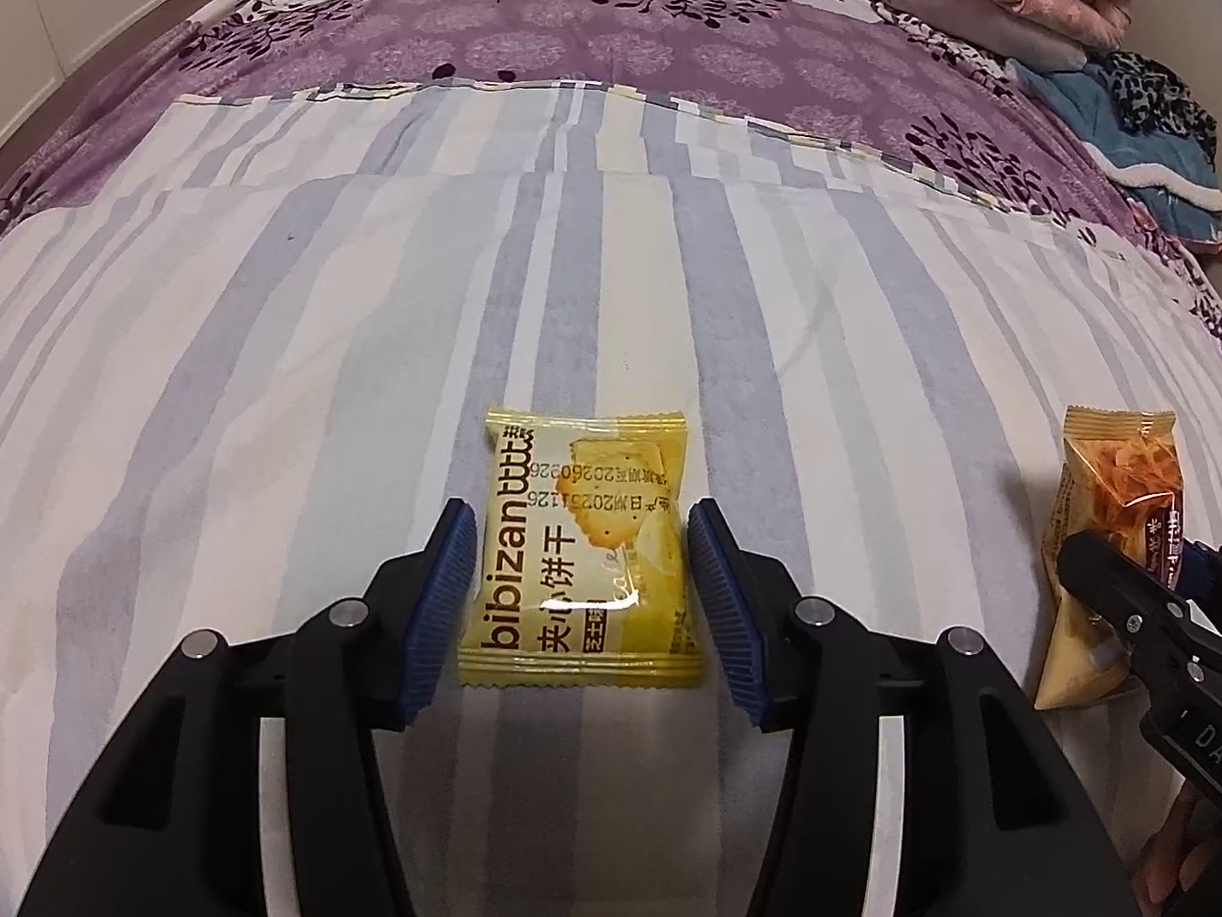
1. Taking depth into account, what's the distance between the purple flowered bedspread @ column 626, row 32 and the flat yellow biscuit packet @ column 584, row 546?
54.1 centimeters
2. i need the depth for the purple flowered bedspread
46.7 centimeters
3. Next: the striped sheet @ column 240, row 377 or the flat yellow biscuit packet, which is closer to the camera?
the flat yellow biscuit packet
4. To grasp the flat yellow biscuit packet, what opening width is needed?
4.3 centimeters
